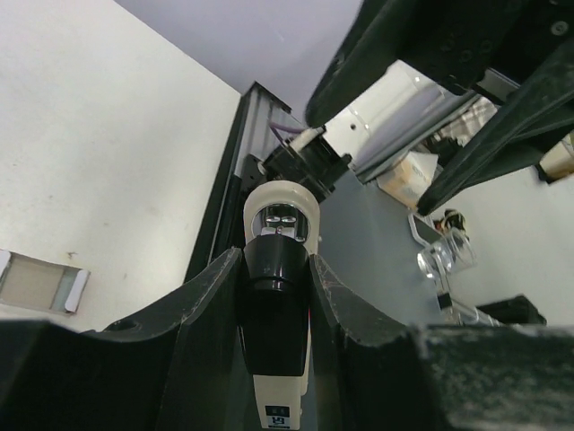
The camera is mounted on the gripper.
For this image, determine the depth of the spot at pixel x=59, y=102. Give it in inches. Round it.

Its depth is about 15 in.

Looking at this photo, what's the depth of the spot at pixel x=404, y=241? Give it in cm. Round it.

I'd say 77 cm.

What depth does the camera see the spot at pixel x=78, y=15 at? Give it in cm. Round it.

47 cm.

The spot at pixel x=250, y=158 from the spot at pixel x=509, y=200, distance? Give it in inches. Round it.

My estimate is 97 in.

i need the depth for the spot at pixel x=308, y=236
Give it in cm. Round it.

17 cm, roughly.

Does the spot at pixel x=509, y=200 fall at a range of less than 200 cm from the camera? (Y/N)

N

